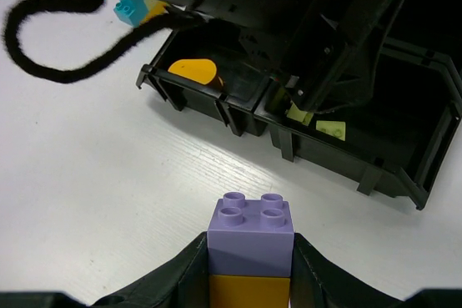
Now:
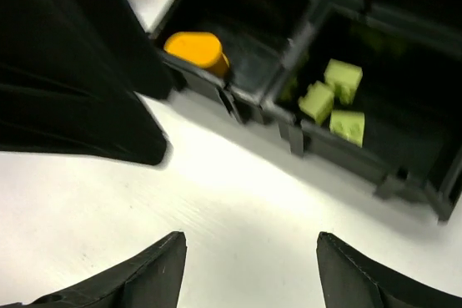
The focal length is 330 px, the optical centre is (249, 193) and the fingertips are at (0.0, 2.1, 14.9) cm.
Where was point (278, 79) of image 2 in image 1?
[269, 87]
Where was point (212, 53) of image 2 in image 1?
[209, 74]
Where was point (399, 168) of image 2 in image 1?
[375, 157]
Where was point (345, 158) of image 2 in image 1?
[329, 156]
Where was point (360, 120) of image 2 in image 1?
[342, 126]
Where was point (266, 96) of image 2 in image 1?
[258, 103]
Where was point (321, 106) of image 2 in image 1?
[307, 114]
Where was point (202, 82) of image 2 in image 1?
[200, 96]
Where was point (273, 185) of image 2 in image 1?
[267, 188]
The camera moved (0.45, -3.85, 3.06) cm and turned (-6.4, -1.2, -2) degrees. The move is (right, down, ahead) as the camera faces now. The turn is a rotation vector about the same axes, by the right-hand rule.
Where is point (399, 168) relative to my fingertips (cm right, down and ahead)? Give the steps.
In image 1: (375, 157)
Lens distortion: small
Without the rotation = (375, 157) rotated by (6.4, 1.2, 2) degrees = (387, 123)
Disparity in y = 123 - 168 = -45 px
Pixels from centre = 123 - 193 = -70 px
Depth = (focal length × move down - pixels from centre × move ahead) / disparity = (330 × (-3.85) - (-70) × 3.06) / (-45) = (-1270.5 - (-214.2)) / (-45) = -1056.3 / (-45) = 23.5 cm
Right of the camera = (x - centre x) × depth / focal length = (399 - 249) × 23.5 / 330 = 10.7 cm
Down from the camera = (y - centre y) × depth / focal length = (168 - 193) × 23.5 / 330 = -1.8 cm
Offset = (right, down, depth) - fingertips = (10.7, -1.8, 23.5) - (0.0, 2.1, 14.9) = (10.7, -3.9, 8.6) cm
Is that point where the fingertips would close? no
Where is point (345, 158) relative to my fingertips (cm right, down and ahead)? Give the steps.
In image 1: (329, 156)
Lens distortion: small
Without the rotation = (329, 156) rotated by (6.4, 1.2, 2) degrees = (340, 121)
Disparity in y = 121 - 158 = -37 px
Pixels from centre = 121 - 193 = -72 px
Depth = (focal length × move down - pixels from centre × move ahead) / disparity = (330 × (-3.85) - (-72) × 3.06) / (-37) = (-1270.5 - (-220.32)) / (-37) = -1050.18 / (-37) = 28.4 cm
Right of the camera = (x - centre x) × depth / focal length = (345 - 249) × 28.4 / 330 = 8.3 cm
Down from the camera = (y - centre y) × depth / focal length = (158 - 193) × 28.4 / 330 = -3.0 cm
Offset = (right, down, depth) - fingertips = (8.3, -3.0, 28.4) - (0.0, 2.1, 14.9) = (8.3, -5.1, 13.5) cm
Is that point where the fingertips would close? no
